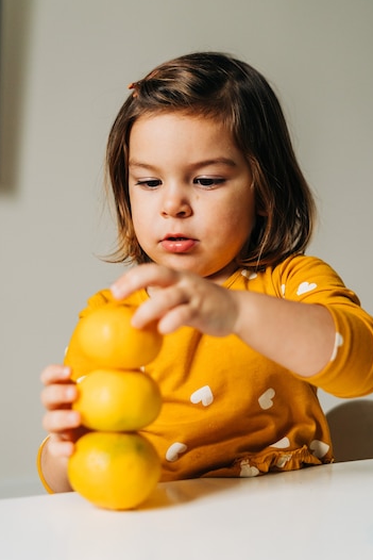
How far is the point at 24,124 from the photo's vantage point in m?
2.30

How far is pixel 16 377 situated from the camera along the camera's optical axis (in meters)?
2.32

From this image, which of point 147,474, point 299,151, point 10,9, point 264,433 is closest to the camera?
point 147,474

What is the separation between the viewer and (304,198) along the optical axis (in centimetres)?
119

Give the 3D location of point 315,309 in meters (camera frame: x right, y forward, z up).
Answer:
(0.12, 0.73, -0.03)

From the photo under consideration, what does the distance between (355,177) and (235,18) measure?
2.44 ft

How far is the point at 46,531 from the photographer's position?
1.97 feet

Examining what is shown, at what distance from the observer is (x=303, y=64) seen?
2748 mm

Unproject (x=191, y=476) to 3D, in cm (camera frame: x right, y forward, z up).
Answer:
(1, 96, -25)

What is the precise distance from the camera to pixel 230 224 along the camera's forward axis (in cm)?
102

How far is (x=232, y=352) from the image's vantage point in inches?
40.2

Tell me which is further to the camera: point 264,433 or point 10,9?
point 10,9

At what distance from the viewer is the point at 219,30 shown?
2.59 m

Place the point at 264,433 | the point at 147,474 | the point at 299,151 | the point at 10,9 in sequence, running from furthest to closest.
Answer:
the point at 299,151 → the point at 10,9 → the point at 264,433 → the point at 147,474

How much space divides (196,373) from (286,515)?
40cm

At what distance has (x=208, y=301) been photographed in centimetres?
65

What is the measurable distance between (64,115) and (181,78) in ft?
4.49

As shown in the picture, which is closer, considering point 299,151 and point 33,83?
point 33,83

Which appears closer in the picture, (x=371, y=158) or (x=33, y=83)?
(x=33, y=83)

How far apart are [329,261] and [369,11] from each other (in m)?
0.97

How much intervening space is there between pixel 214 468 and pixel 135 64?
1.77m

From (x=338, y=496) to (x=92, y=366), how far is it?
0.42m

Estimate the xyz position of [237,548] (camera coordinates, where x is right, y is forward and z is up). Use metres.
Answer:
(0.04, 0.56, -0.20)
